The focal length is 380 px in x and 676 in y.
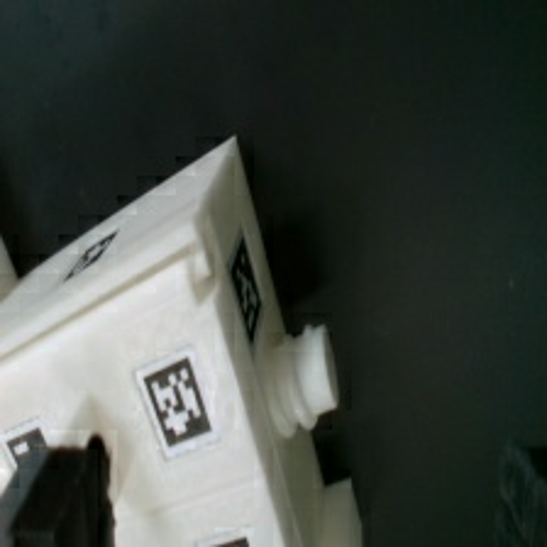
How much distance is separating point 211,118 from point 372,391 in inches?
4.37

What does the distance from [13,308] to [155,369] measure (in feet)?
0.273

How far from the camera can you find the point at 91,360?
0.145 m

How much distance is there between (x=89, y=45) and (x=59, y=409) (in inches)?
3.56

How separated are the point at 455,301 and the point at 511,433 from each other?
0.052m

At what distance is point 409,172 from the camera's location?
16.8 cm

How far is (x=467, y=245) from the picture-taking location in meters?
0.172

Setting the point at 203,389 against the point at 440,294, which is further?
the point at 440,294

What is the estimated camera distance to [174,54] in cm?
17.0

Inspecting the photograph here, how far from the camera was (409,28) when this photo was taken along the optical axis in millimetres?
153

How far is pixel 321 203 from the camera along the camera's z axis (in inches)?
6.98

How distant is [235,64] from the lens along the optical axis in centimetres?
16.7

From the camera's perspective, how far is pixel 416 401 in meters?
0.196

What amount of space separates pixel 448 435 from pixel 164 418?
0.463ft

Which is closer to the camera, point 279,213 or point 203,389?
point 203,389

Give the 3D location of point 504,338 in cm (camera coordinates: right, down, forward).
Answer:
(10.6, 1.8, 18.1)

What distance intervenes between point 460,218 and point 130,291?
13.7 cm

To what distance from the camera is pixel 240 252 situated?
0.159 m

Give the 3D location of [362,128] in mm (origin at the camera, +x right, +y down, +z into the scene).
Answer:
(37, -34, 166)

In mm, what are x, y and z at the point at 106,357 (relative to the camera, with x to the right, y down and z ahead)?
(-64, 19, 144)
